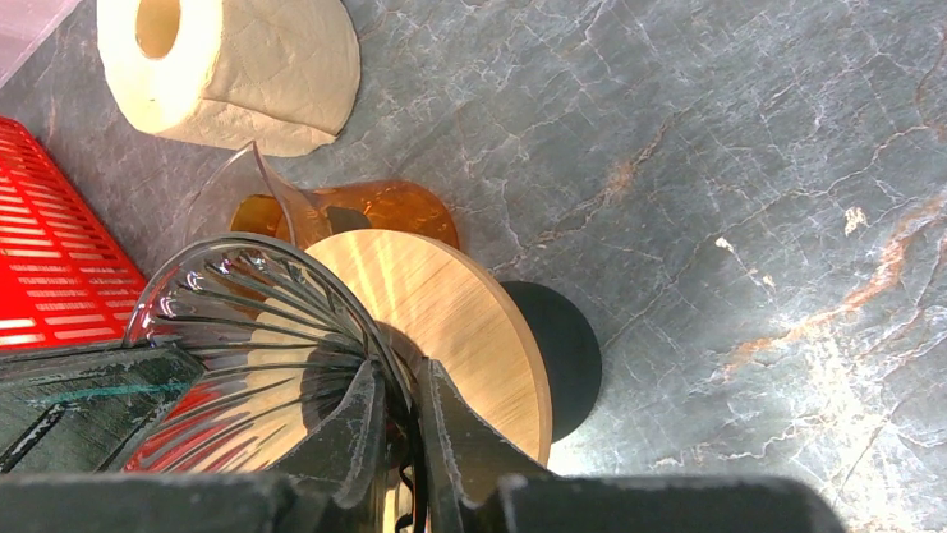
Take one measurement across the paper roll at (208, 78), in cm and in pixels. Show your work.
Actual span ≈ 14.3 cm
Endpoints: (106, 78), (358, 78)
Span in the image = 358 - 106 = 252 px
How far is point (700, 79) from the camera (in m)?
0.249
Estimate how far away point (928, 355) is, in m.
0.216
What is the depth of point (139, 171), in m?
0.480
